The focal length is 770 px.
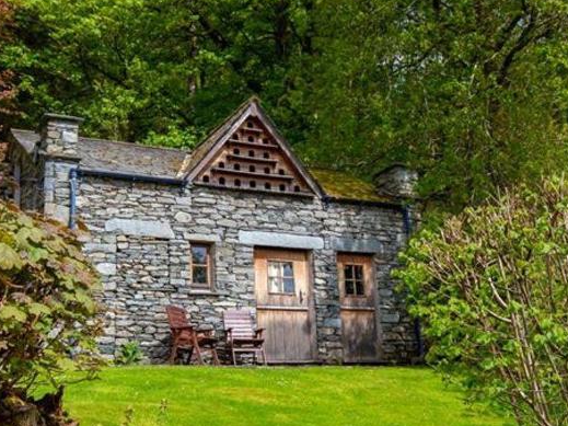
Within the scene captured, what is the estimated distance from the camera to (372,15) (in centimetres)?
1876

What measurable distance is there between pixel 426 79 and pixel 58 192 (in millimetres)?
9147

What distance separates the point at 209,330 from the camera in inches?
608

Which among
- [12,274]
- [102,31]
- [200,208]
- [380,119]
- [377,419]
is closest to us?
[12,274]

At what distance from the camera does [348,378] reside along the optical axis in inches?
525

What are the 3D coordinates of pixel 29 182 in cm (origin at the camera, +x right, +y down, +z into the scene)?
(-540, -65, 1613)

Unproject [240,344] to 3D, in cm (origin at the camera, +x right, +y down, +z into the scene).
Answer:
(-89, 265, 1548)

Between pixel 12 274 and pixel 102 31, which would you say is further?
pixel 102 31

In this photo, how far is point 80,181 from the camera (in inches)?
591

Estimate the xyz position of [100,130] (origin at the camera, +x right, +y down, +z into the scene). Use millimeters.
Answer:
(-5898, -2629, 24489)

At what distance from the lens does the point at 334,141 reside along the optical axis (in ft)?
67.2

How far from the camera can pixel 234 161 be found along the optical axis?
17.0 m

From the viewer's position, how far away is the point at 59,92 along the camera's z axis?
26149 millimetres

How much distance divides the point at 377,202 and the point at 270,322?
3919 mm

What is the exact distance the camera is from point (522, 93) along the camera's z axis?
17.7 meters

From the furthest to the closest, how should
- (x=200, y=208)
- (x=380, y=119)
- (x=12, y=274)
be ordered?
1. (x=380, y=119)
2. (x=200, y=208)
3. (x=12, y=274)

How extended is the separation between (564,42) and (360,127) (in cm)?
523

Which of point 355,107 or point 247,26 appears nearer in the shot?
point 355,107

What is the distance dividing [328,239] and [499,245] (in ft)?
37.7

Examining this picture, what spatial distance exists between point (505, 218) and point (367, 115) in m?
13.3

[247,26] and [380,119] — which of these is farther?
[247,26]

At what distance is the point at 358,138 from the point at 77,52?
10.8 meters

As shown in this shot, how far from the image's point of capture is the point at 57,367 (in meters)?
4.97
